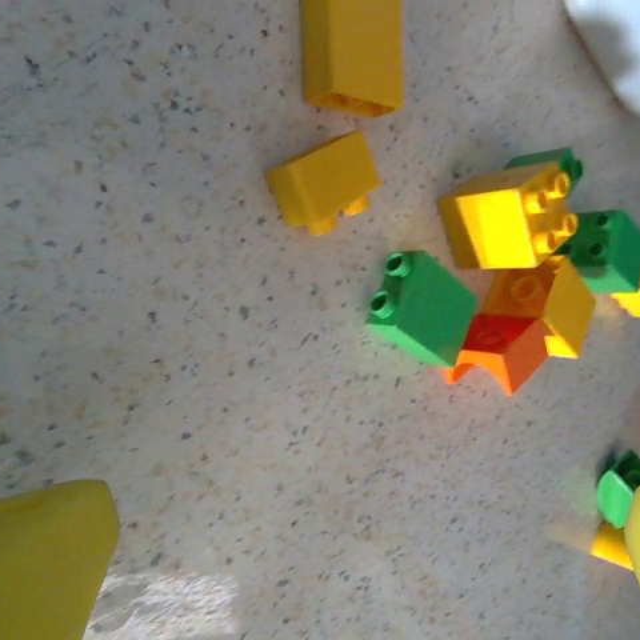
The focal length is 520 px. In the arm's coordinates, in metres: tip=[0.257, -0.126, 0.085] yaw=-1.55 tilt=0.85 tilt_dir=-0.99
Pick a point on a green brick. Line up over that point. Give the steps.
Green brick: pixel (423, 306)
Where the gripper would land: (188, 427)
Error right in the picture ≈ 0.083 m
Error up in the picture ≈ 0.033 m
Picture right, in the arm's axes = (cos(yaw), sin(yaw)) = (cos(-1.55), sin(-1.55)) = (0.021, -1.000)
Picture up, in the arm's axes = (-sin(yaw), cos(yaw)) = (1.000, 0.021)
Move = error right × picture right + error up × picture up = 0.083 × (0.021, -1.000) + 0.033 × (1.000, 0.021) = (0.035, -0.082) m
New position = tip + move = (0.257, -0.126) + (0.035, -0.082) = (0.292, -0.208) m
Length of the move = √(0.035² + (-0.082)²) = 0.089 m
Lined up to begin with (within 0.02 m)? 0.089 ≥ 0.02, so no
